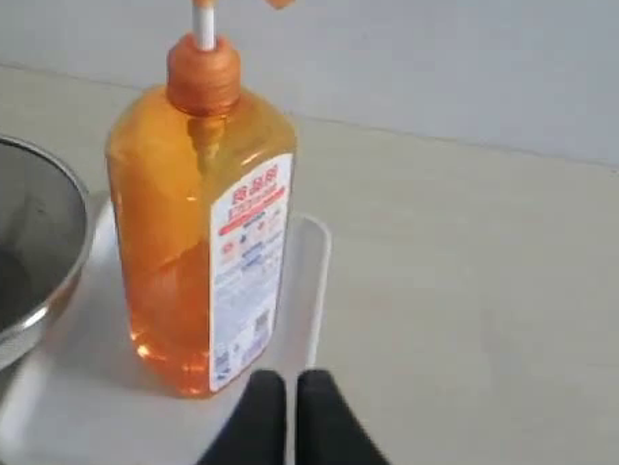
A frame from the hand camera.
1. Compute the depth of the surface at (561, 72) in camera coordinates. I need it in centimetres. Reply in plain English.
From where the picture was taken, the surface at (561, 72) is about 61.2 centimetres away.
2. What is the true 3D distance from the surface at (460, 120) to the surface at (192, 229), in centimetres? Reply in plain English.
The distance separating the surface at (460, 120) and the surface at (192, 229) is roughly 41.0 centimetres.
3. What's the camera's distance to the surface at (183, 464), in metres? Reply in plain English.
From the viewpoint of this photo, the surface at (183, 464) is 0.416 metres away.
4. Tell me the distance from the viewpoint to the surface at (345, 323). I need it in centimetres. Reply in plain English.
The distance from the camera to the surface at (345, 323) is 50.7 centimetres.
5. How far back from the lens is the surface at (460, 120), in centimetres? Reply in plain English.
Seen from the camera, the surface at (460, 120) lies at a depth of 66.7 centimetres.
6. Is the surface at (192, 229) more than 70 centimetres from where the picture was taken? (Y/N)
N
